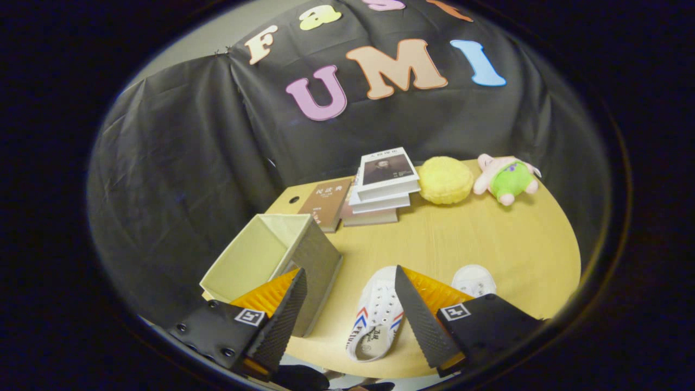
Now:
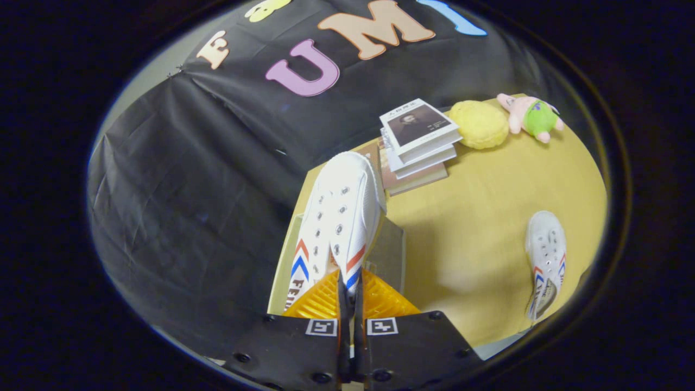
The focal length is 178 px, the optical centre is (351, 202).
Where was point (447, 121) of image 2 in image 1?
[411, 172]
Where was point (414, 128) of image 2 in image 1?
[382, 173]
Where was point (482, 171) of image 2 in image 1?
[431, 222]
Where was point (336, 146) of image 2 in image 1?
[320, 173]
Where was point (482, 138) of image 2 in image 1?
[439, 193]
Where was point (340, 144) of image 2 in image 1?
[324, 172]
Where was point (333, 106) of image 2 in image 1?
[330, 136]
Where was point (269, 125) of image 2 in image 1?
[271, 134]
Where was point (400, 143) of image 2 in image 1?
[364, 183]
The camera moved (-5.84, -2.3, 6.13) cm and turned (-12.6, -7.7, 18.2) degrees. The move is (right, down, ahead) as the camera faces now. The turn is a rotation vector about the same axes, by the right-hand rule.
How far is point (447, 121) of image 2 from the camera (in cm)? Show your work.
Match in image 1: (411, 172)
Lens distortion: too large to triangulate
Depth by eye ≈ 34.8 cm
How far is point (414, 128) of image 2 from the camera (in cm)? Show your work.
Match in image 1: (382, 173)
Lens distortion: too large to triangulate
Depth by eye ≈ 40.8 cm
